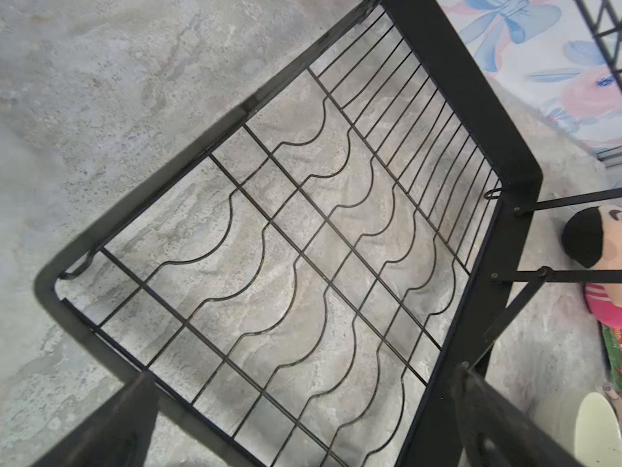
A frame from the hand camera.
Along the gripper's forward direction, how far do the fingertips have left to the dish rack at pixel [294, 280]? ~14.9 cm
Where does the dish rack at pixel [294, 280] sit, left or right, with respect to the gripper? left
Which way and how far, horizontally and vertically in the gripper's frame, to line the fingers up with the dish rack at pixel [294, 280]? left 1.2 cm; down 8.4 cm
